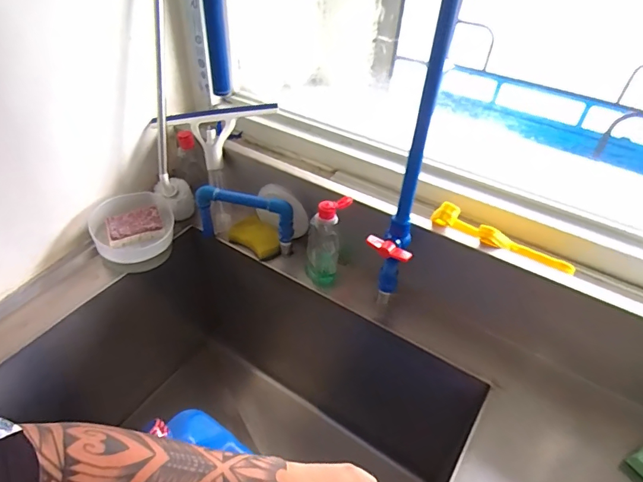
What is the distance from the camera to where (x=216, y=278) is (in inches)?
36.77

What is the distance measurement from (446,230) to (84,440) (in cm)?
52.6

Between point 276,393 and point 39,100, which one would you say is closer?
point 39,100

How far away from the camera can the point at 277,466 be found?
43.3cm

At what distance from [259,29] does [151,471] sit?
87.6cm

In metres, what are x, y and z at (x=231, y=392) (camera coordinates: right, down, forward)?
(-0.209, 0.348, 1.014)

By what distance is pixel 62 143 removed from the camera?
78.0 cm

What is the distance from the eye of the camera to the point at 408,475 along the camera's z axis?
88.8cm

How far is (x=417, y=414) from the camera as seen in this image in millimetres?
861

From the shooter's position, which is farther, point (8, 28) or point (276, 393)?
point (276, 393)

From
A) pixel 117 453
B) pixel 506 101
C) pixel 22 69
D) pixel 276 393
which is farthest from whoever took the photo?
pixel 506 101

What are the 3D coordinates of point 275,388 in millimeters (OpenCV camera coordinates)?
(-105, 335, 1009)

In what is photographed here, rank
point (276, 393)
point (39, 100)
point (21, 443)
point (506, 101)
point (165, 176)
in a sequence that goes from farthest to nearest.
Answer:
point (506, 101)
point (276, 393)
point (165, 176)
point (39, 100)
point (21, 443)

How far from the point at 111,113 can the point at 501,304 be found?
2.457 feet

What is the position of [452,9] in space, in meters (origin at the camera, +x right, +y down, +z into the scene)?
(0.131, -0.234, 0.460)

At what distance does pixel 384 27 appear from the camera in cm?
108.1

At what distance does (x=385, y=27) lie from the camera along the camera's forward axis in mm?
1082

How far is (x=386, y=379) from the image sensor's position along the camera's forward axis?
91.3 centimetres

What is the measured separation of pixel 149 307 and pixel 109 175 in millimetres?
292

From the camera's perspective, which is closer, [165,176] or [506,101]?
[165,176]

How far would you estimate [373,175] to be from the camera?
79.0cm

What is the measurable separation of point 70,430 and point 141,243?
451 millimetres

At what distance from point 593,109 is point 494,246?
2.047 m
